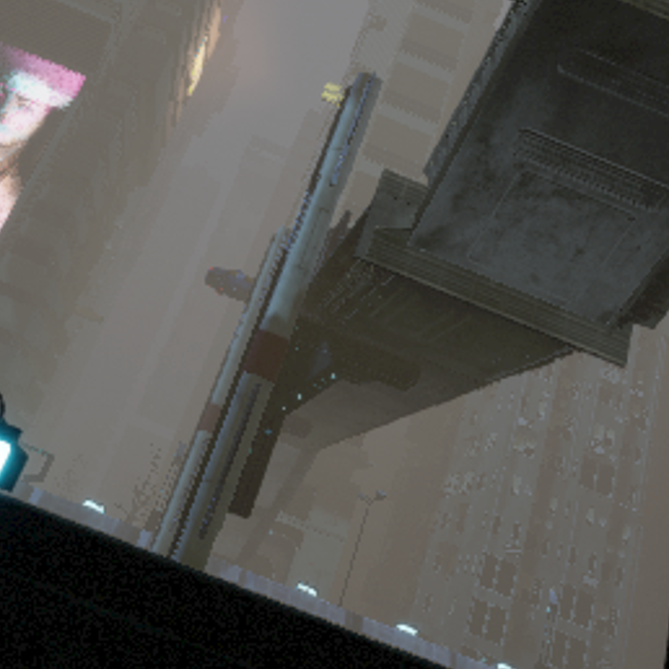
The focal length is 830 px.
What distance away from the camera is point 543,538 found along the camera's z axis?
66871 millimetres

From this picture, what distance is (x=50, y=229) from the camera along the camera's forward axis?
61.2 m

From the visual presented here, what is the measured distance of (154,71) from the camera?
65.4m

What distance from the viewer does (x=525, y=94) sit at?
44.2ft

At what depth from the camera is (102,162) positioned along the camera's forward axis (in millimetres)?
65291

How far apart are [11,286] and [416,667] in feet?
196

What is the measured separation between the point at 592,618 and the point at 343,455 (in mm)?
20536

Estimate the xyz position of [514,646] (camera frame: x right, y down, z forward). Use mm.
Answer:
(12506, 20866, 64902)

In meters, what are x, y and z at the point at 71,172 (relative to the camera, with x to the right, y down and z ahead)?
(-20.34, -12.52, 62.50)

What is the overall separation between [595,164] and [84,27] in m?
54.7

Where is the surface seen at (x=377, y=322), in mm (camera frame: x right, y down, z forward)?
(1025, -397, 20526)

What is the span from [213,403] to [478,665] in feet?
78.9

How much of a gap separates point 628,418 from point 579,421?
14.5 ft

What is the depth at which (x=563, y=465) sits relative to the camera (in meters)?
68.4

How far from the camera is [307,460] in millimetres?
47573

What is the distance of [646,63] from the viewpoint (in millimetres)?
12795

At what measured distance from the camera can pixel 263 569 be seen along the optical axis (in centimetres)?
6587
